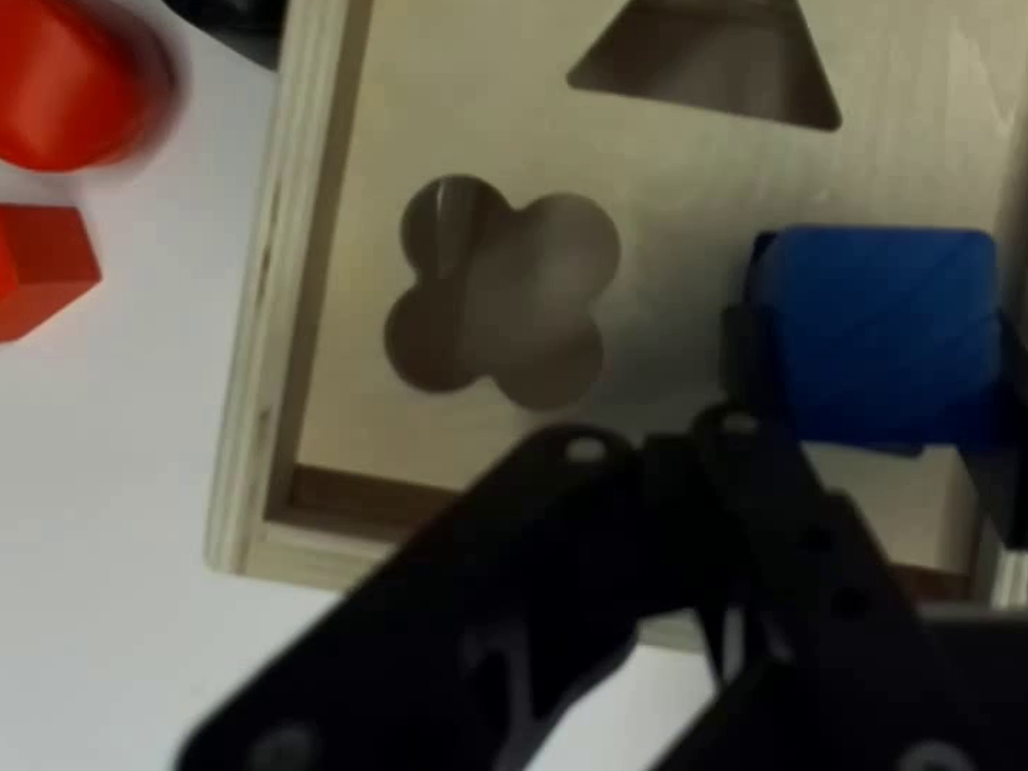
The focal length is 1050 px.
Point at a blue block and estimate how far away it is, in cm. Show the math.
Pixel: (878, 301)
Edge pixels: (771, 336), (1000, 341)
Apparent size = √((1000 − 771)² + (341 − 336)²) = 229 px
Physical size ≈ 3.2 cm
Depth = focal length × physical size / apparent size = 1050 × 3.2 / 229 = 14.7 cm
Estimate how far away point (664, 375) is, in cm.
18.2
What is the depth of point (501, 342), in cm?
18.2
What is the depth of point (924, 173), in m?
0.181
